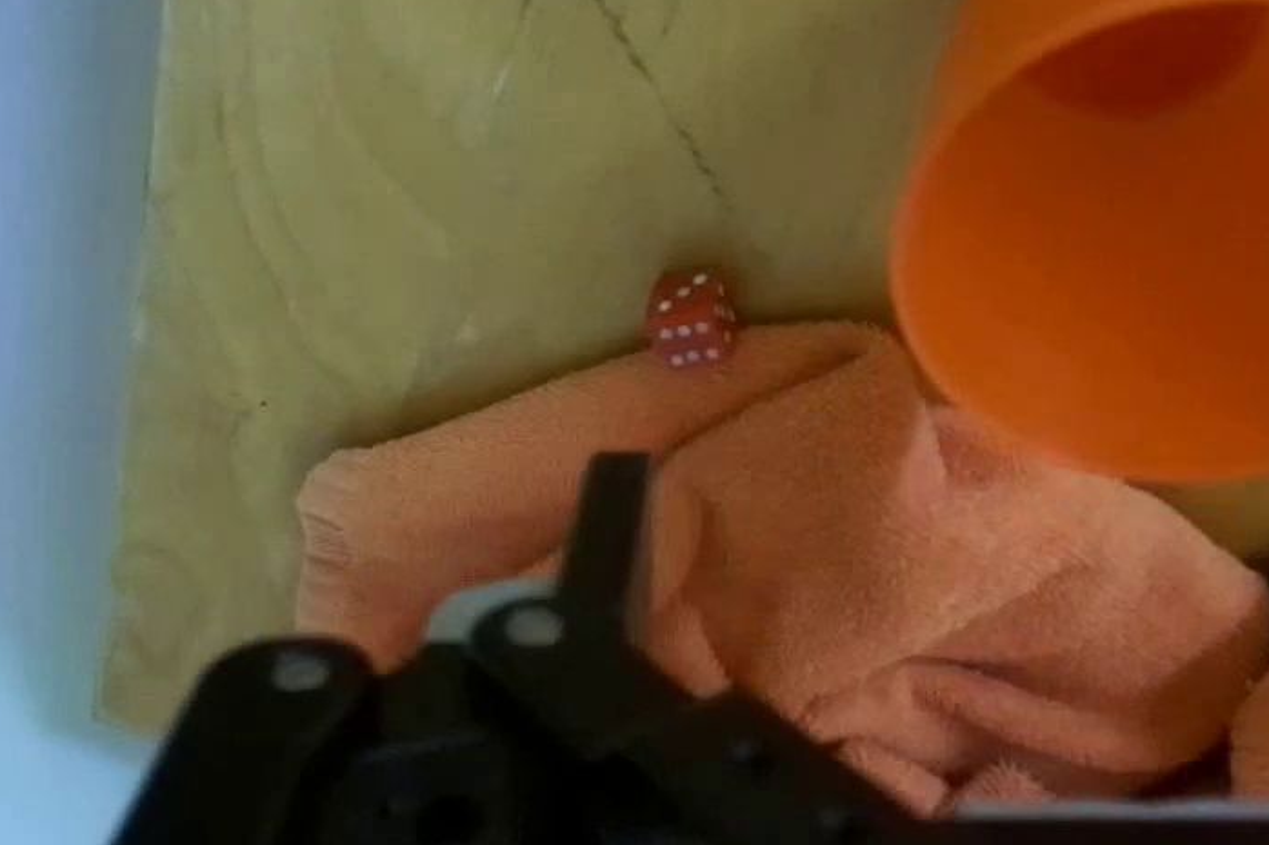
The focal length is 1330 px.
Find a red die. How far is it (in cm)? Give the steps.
Pixel: (693, 322)
Opposite edges: (680, 269), (700, 365)
Apparent size = sqrt((700 - 680)^2 + (365 - 269)^2) = 98 px
True size ≈ 2.1 cm
Depth = focal length * true size / apparent size = 1330 * 2.1 / 98 = 28.5 cm
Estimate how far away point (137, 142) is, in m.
0.719
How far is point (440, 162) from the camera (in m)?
0.277
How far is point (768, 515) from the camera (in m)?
0.293
